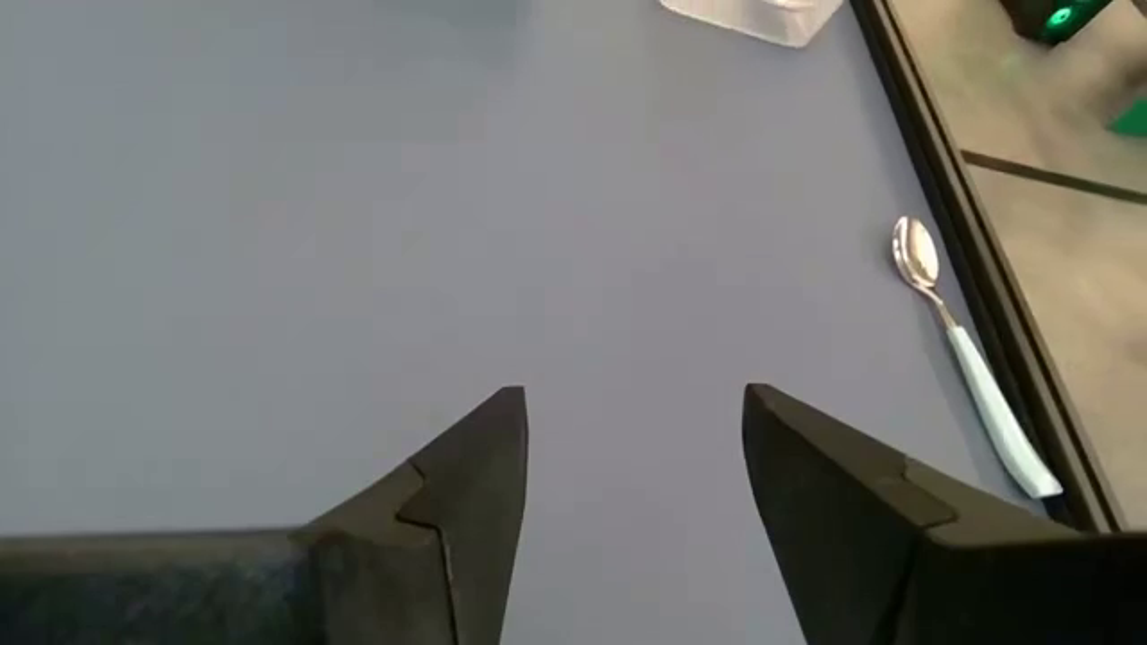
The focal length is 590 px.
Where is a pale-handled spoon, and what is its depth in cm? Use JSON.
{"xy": [914, 248], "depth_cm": 32.8}
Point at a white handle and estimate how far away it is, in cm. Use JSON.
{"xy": [1022, 459], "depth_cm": 27.2}
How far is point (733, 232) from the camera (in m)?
0.309
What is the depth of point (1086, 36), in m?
2.795
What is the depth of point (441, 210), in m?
0.264
